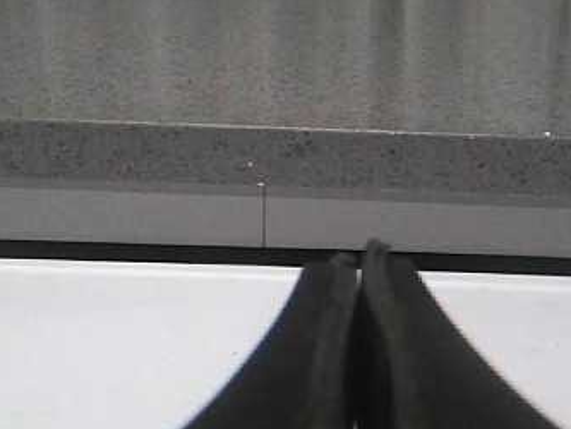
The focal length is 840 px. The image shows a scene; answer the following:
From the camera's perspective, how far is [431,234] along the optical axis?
548 mm

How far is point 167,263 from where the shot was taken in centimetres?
57.0

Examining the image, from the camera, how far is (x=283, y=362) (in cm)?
9.3

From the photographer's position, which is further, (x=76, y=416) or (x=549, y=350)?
(x=549, y=350)

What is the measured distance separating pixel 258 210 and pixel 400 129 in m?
0.109

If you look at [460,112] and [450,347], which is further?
[460,112]

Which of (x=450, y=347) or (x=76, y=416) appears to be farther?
(x=76, y=416)

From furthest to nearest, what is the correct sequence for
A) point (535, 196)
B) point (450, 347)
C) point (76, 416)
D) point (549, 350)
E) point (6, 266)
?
point (6, 266) > point (535, 196) > point (549, 350) > point (76, 416) > point (450, 347)

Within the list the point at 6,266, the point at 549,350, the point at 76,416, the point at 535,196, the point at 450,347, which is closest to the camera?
the point at 450,347

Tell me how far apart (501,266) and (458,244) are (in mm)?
33

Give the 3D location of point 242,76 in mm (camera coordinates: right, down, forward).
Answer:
(-32, -101, 617)

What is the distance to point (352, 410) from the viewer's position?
0.100m

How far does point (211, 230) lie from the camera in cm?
56.1

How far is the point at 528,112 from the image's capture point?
540 millimetres

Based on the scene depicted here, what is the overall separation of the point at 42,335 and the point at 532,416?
44.0 cm

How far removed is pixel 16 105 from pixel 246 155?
0.154 m

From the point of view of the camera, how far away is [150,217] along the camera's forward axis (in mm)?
557

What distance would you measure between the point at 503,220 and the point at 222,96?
204 mm

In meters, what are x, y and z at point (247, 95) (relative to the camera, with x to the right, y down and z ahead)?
(-0.026, -0.081, 0.573)

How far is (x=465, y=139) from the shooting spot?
0.501m

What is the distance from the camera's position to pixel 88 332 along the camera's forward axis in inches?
19.31

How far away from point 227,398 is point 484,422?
0.025 metres

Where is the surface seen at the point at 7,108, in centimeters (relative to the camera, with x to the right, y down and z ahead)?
(-17.4, -6.7, 54.3)
